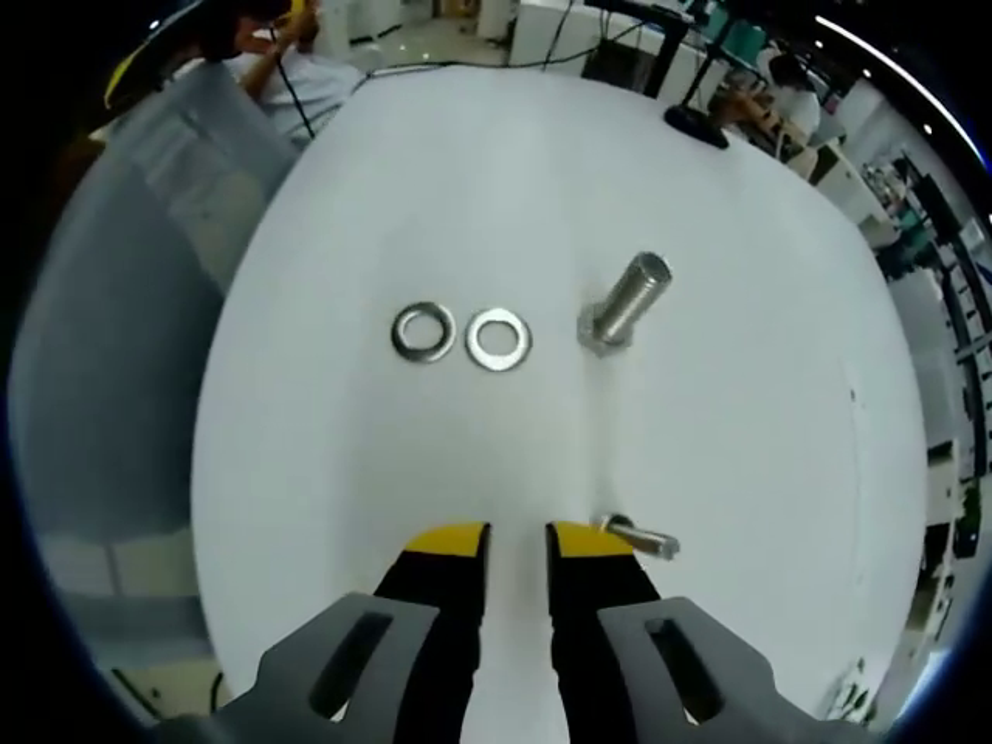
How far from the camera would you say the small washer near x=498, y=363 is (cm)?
17.0 cm.
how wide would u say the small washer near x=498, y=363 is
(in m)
0.035 m.
